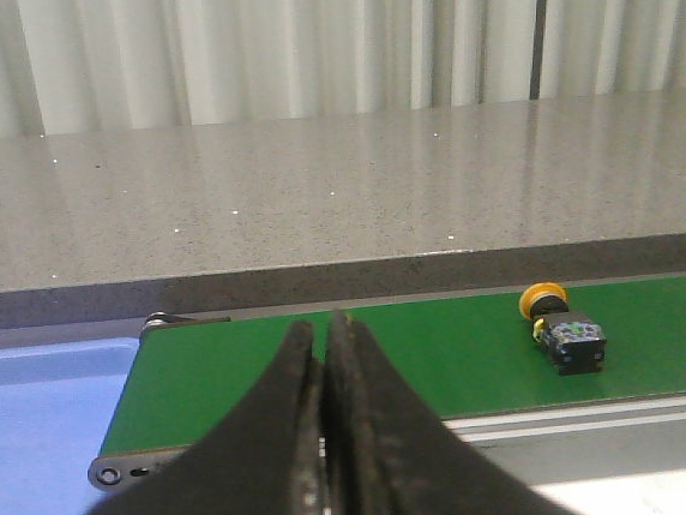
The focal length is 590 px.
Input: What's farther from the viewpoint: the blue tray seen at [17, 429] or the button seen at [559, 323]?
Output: The blue tray.
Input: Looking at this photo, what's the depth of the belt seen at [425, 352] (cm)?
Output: 47.0 centimeters.
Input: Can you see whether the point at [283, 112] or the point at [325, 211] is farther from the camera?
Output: The point at [283, 112].
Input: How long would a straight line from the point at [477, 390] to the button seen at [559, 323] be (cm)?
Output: 8.3 centimeters.
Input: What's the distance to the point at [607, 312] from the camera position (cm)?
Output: 50.7 centimeters.
